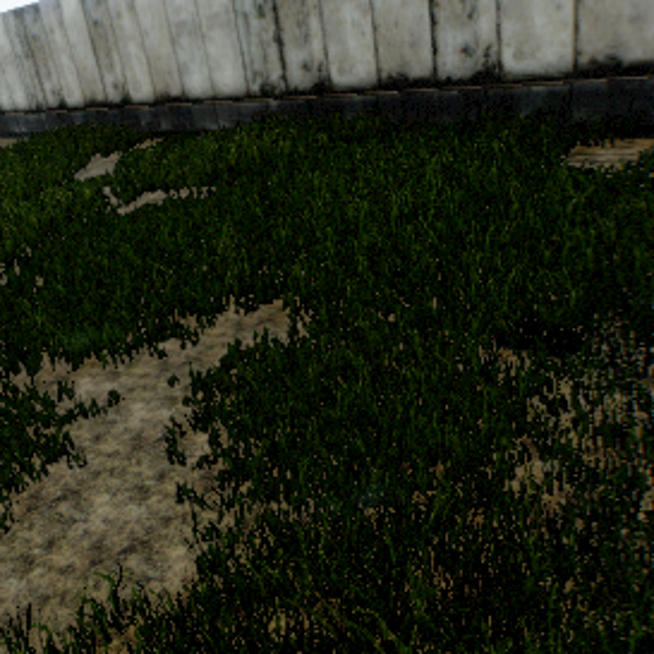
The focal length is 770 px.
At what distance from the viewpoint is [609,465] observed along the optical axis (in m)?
5.20

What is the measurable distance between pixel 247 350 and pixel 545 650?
13.3ft

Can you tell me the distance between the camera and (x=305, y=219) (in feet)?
32.7

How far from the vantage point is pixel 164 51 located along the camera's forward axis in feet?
61.6

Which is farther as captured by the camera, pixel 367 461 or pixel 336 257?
pixel 336 257

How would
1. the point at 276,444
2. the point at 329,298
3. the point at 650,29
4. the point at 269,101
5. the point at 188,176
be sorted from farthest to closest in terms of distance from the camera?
the point at 269,101 > the point at 188,176 > the point at 650,29 > the point at 329,298 > the point at 276,444

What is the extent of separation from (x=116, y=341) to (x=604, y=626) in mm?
5641

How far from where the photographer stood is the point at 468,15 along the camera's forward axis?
519 inches

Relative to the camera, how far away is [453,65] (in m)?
13.7

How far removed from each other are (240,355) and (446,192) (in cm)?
411

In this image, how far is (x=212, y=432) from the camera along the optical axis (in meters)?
5.89

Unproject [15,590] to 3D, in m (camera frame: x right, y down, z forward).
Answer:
(-2.07, 1.74, 4.68)

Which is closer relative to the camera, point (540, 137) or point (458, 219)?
point (458, 219)

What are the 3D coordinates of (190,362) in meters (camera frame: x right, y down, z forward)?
(-1.30, 0.34, 7.05)

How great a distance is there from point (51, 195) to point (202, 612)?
1132cm

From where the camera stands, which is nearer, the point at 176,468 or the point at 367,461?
the point at 367,461

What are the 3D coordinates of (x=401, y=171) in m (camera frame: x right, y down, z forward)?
(0.98, -2.21, 11.74)

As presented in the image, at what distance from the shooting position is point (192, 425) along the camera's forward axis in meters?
6.18

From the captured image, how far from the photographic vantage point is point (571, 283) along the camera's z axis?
24.3 ft

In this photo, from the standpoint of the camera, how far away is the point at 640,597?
3.75m

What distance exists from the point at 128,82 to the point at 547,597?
1932cm

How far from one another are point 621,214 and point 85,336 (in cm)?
563

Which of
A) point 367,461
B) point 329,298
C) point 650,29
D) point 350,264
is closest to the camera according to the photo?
point 367,461
